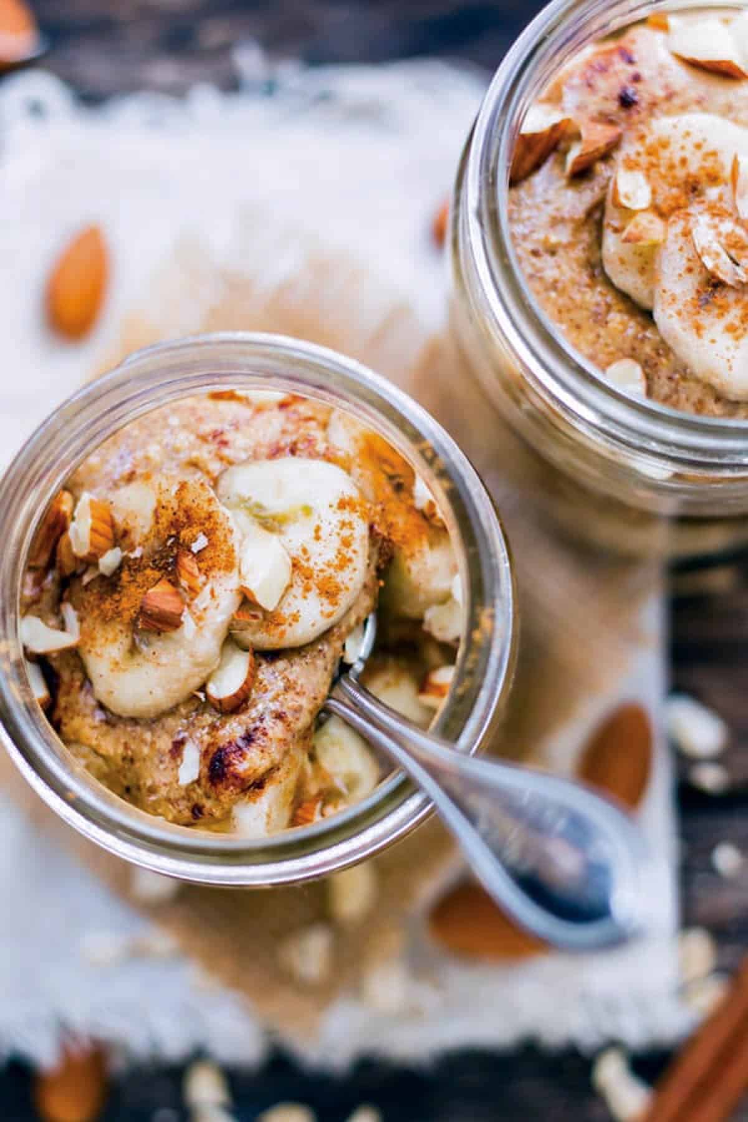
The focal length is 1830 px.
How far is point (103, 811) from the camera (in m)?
0.264
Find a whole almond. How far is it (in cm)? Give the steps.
Pixel: (479, 927)
Edges: (433, 908), (541, 954)
Size in the image = sqrt((541 - 433)^2 + (954 - 908)^2) = 117 px
True size: about 2.4 cm
Depth = focal length * true size / size in the image = 1830 * 2.4 / 117 = 37.5 cm
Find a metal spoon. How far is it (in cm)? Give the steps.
Pixel: (518, 828)
Edges: (336, 682), (641, 927)
Size in the image = sqrt((641 - 336)^2 + (927 - 682)^2) = 391 px
True size: about 5.3 cm
Depth = focal length * true size / size in the image = 1830 * 5.3 / 391 = 24.8 cm
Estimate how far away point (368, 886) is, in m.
0.369
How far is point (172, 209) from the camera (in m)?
0.373
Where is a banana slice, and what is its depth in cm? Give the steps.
Pixel: (120, 599)
Edges: (124, 716), (194, 480)
Size in the image = sqrt((194 - 124)^2 + (716 - 480)^2) = 246 px
True size: about 3.7 cm
Depth = focal length * true size / size in the image = 1830 * 3.7 / 246 = 27.5 cm
